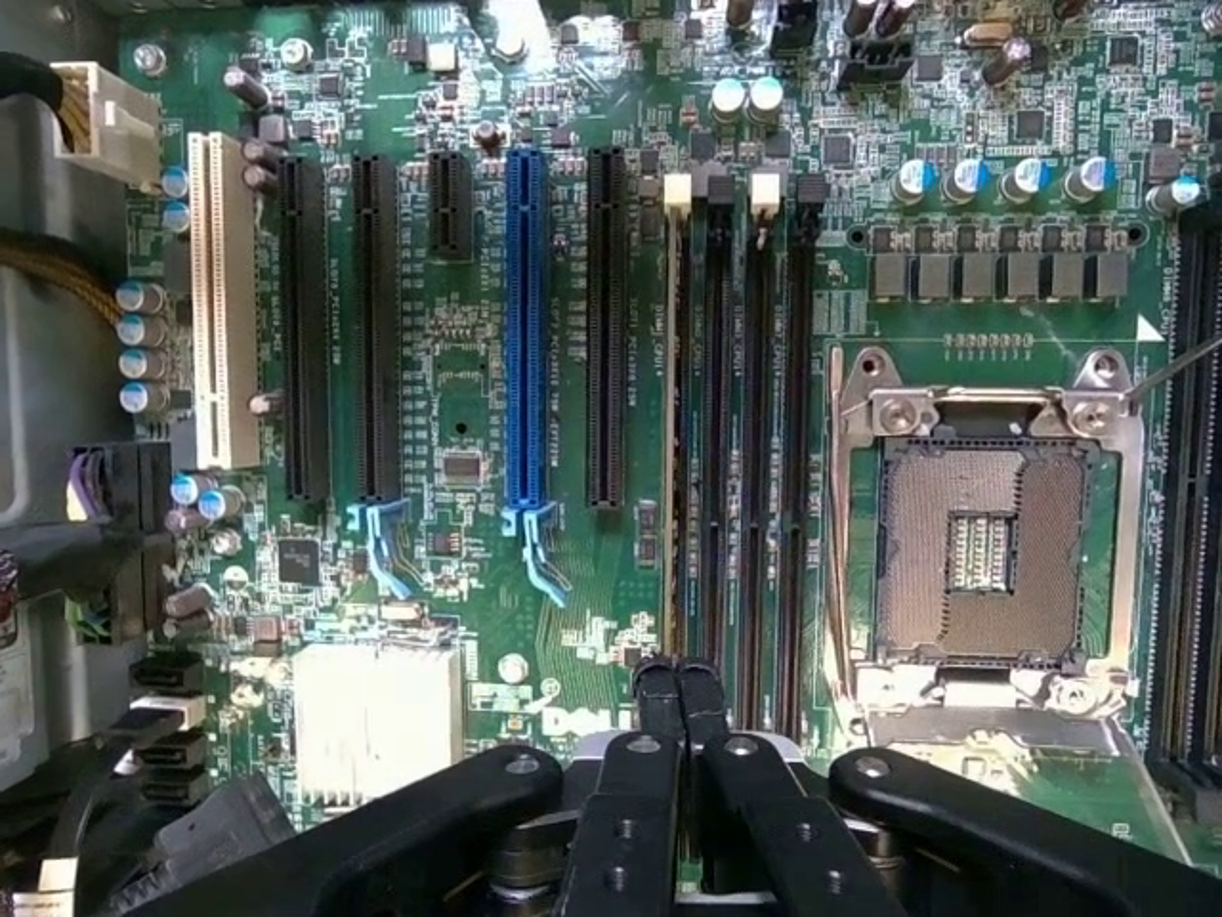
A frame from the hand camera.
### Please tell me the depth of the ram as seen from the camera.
About 195 mm.

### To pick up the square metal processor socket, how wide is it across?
About 49 mm.

